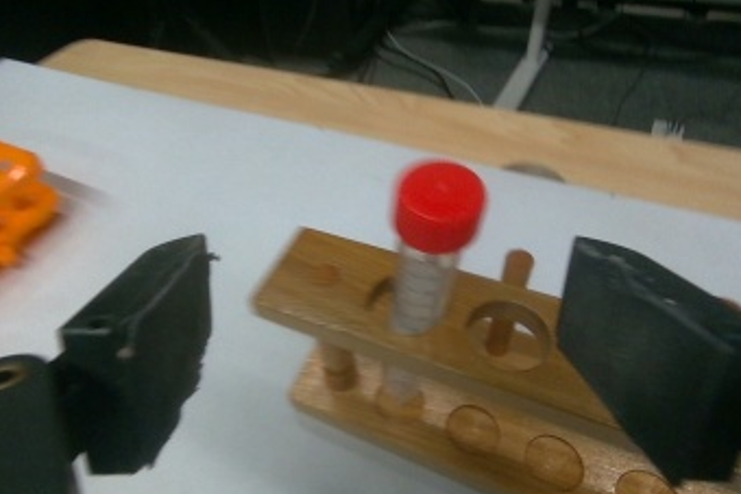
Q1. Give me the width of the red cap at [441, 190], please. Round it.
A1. ~2cm

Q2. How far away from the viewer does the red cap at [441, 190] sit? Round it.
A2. ~11cm

